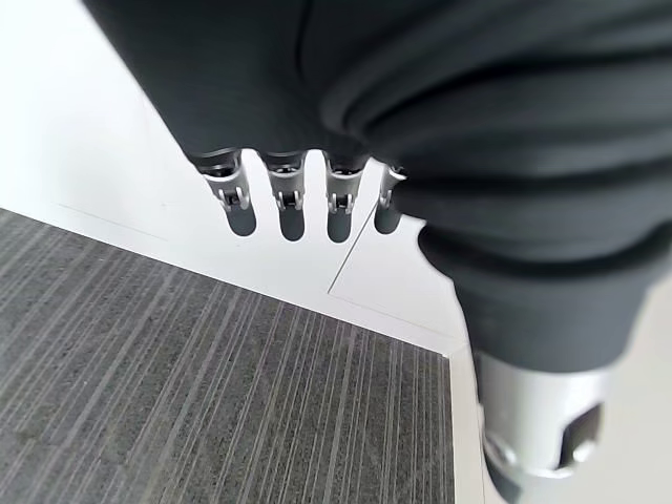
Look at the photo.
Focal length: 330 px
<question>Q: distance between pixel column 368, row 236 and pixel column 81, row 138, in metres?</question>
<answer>approx. 0.556 metres</answer>
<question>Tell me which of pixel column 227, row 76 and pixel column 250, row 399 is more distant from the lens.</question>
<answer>pixel column 250, row 399</answer>
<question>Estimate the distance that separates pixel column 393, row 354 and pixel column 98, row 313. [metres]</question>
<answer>approx. 0.604 metres</answer>
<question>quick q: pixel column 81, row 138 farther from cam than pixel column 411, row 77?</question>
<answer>yes</answer>
